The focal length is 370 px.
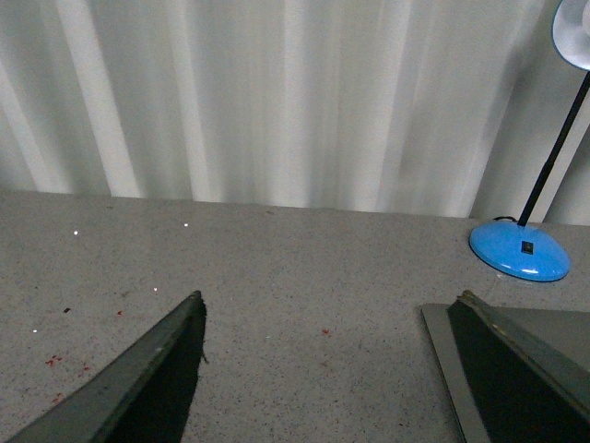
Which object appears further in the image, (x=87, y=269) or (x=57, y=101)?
(x=57, y=101)

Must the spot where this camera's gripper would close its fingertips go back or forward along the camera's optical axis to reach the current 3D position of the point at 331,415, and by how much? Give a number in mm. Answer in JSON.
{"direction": "forward", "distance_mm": 223}

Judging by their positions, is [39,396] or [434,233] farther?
[434,233]

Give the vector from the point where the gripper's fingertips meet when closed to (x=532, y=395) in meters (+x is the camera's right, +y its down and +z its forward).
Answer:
(0.037, 0.011, -0.031)

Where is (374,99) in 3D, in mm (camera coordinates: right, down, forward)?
(120, -191, 550)

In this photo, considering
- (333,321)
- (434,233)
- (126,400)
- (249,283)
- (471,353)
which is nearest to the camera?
(126,400)

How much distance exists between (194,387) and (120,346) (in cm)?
34.0

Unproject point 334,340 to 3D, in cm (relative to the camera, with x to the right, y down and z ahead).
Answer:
(4.3, 12.3, 40.0)

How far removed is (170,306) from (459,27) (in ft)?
1.773

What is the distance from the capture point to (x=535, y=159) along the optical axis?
1.962 feet

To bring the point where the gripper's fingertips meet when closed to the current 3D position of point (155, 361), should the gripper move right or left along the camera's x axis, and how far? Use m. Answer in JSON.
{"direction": "left", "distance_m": 0.036}

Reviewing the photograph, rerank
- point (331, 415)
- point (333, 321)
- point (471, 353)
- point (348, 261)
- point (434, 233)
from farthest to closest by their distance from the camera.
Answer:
point (434, 233), point (348, 261), point (333, 321), point (331, 415), point (471, 353)

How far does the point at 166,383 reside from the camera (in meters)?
0.074

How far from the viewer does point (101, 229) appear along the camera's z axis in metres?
0.576

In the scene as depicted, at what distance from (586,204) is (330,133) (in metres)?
0.467

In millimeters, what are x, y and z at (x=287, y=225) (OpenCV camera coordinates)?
(-12, -2, 606)

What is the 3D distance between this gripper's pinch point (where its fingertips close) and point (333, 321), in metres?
0.337

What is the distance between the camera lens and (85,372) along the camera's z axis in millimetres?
353

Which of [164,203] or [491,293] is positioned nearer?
[491,293]

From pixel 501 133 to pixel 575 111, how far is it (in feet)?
0.380

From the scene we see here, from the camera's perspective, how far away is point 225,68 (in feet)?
1.831

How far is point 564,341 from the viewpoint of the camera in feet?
1.340

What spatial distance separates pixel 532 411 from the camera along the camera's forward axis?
0.233ft

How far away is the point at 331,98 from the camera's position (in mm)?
574

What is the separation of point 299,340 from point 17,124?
0.582 m

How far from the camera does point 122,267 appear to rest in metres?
0.497

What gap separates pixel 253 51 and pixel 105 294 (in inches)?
15.47
